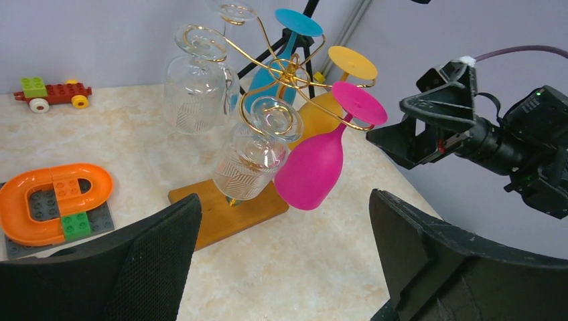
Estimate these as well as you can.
To place the black tripod stand located at (304, 41) at the orange toy track located at (32, 233), the robot would have to move it horizontally to the left in the image.
The vertical direction in the picture that takes the orange toy track located at (32, 233) to the black tripod stand located at (304, 41) is up.
